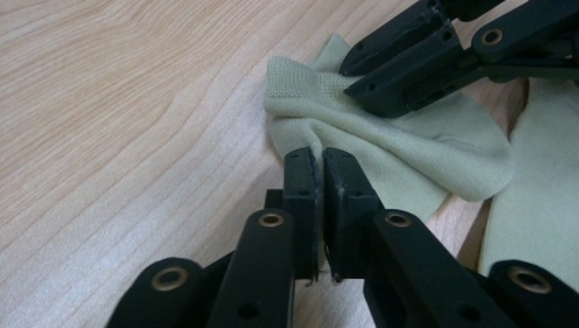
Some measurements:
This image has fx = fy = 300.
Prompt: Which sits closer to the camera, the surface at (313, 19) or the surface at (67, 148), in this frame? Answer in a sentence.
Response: Between the surface at (313, 19) and the surface at (67, 148), the one that comes first in depth is the surface at (67, 148).

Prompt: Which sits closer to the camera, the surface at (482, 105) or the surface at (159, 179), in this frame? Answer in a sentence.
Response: Between the surface at (482, 105) and the surface at (159, 179), the one that comes first in depth is the surface at (159, 179).

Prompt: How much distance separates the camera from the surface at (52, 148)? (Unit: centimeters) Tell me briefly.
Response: The surface at (52, 148) is at a depth of 11.0 cm.

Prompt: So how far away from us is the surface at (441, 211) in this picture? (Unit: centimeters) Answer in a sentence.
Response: The distance from the camera to the surface at (441, 211) comes out to 11.2 cm.

